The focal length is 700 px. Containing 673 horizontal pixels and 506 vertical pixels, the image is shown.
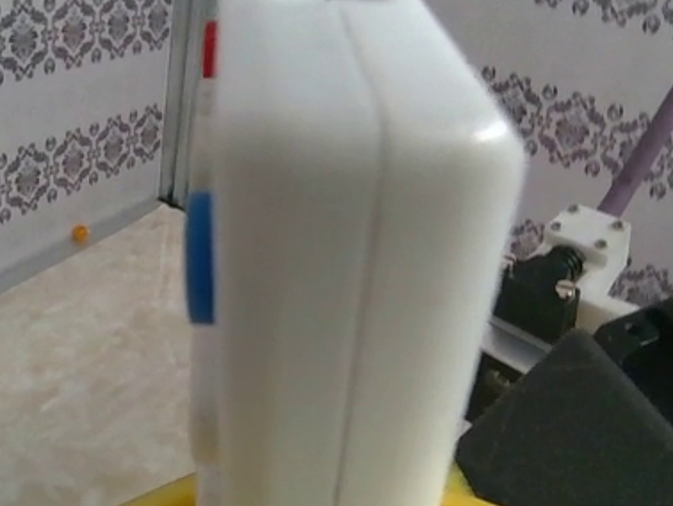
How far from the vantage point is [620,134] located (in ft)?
2.09

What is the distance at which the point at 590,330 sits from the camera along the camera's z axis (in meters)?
0.19

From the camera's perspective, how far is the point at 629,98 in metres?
0.62

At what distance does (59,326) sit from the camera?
0.59m

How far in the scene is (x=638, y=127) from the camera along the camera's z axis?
2.063 feet

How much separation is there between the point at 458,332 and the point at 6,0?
0.62m

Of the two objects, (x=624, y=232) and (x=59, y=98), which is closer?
(x=624, y=232)

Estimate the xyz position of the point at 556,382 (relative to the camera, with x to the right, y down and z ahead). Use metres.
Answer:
(0.036, 0.021, 0.117)

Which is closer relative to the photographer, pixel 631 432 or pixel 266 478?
pixel 266 478

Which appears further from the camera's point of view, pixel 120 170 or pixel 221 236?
pixel 120 170

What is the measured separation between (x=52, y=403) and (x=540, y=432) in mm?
477

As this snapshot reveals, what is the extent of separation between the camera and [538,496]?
10.6 cm

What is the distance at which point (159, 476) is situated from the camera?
1.564ft

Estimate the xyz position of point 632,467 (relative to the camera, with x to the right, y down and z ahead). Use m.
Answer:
(0.044, 0.032, 0.105)

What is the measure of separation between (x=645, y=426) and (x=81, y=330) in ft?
1.81

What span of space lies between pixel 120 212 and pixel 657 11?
579 millimetres

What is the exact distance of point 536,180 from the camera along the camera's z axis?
2.250 feet

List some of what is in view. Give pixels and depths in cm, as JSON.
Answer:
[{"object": "white remote control", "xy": [335, 269], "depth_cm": 4.2}]
